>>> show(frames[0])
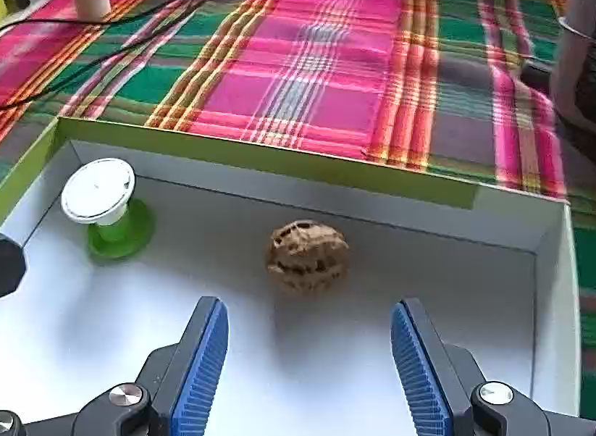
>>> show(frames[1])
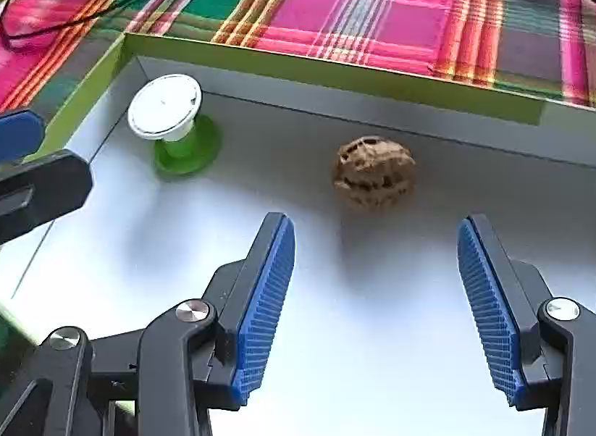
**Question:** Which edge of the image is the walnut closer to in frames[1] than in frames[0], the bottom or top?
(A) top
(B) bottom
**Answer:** A

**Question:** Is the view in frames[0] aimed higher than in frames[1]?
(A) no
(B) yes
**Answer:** B

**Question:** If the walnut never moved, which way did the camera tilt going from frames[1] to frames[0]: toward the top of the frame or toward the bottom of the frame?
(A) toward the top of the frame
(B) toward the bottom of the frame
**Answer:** A

